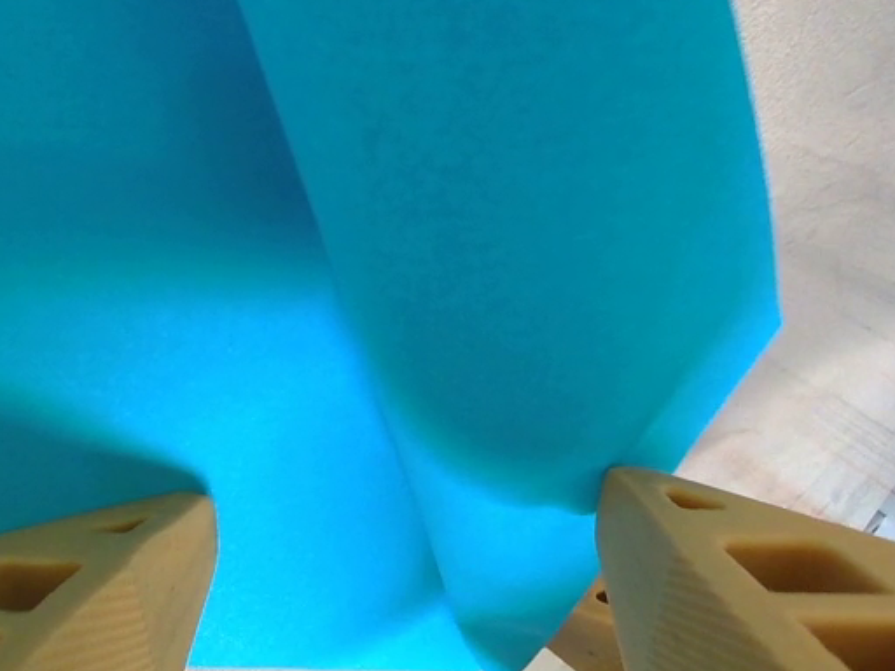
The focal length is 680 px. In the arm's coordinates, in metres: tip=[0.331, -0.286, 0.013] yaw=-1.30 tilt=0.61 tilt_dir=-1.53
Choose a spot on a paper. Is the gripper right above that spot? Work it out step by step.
Paper: pixel (497, 187)
Going straight down, the gripper lands at: (366, 471)
Error right in the image ≈ 0.014 m
Error up in the image ≈ 0.045 m
Image right, in the arm's axes = (cos(yaw), sin(yaw)) = (cos(-1.30), sin(-1.30)) = (0.267, -0.964)
Image up, in the arm's axes = (-sin(yaw), cos(yaw)) = (0.964, 0.267)
Move = error right · image right + error up · image up = 0.014 · (0.267, -0.964) + 0.045 · (0.964, 0.267) = (0.047, -0.001) m
Goal = tip + move = (0.331, -0.286) + (0.047, -0.001) = (0.378, -0.287) m
Distance to move = √(0.047² + (-0.001)²) = 0.047 m
Lined up (within 0.02 m)? 0.047 ≥ 0.02, so no
